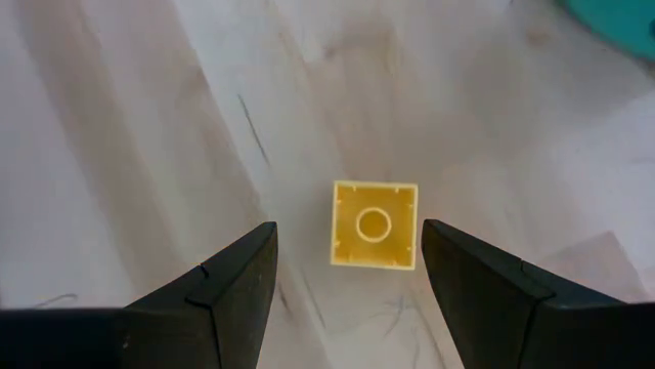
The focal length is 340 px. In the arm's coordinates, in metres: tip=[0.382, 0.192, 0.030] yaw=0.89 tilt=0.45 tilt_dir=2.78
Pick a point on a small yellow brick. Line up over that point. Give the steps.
Small yellow brick: pixel (374, 205)
Where the gripper would land: (362, 236)
Gap right in the picture ≈ 0.005 m
Gap up in the picture ≈ 0.012 m
Picture right, in the arm's axes = (cos(yaw), sin(yaw)) = (cos(0.89), sin(0.89)) = (0.629, 0.777)
Picture up, in the arm's axes = (-sin(yaw), cos(yaw)) = (-0.777, 0.629)
Move = gap right * picture right + gap up * picture up = 0.005 * (0.629, 0.777) + 0.012 * (-0.777, 0.629) = (-0.006, 0.011) m
New position = tip + move = (0.382, 0.192) + (-0.006, 0.011) = (0.376, 0.203) m
Distance to move = sqrt((-0.006)^2 + 0.011^2) = 0.013 m
Lined up before the move (within 0.02 m)? 0.013 < 0.02, so yes
